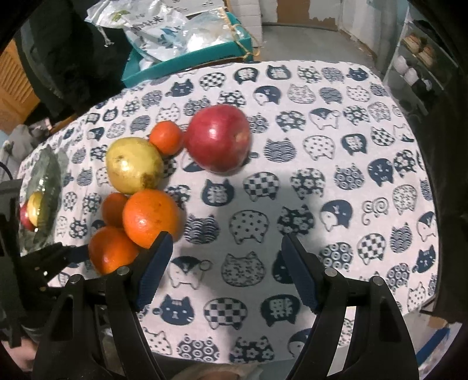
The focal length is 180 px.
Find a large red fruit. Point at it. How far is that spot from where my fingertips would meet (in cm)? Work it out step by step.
Where the fingertips would meet: pixel (227, 238), depth ≈ 12.9 cm
Large red fruit: pixel (216, 139), depth ≈ 15.5 cm
Forward = object depth − fingertip depth = 15.5 − 12.9 = 2.6 cm
Right of the fingertips ≈ -0.9 cm
Down from the fingertips ≈ -8.0 cm
Straight-line distance = √(forward² + right² + down²) = √(2.6² + (-0.9)² + (-8.0)²) = 8.5 cm
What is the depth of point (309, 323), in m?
0.121
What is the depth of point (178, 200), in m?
0.206
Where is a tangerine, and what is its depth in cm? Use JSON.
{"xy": [111, 250], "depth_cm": 13.5}
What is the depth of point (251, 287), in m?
0.153
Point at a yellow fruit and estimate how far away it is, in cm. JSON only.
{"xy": [134, 162], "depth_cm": 16.8}
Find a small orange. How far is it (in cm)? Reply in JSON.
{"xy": [150, 211], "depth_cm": 15.3}
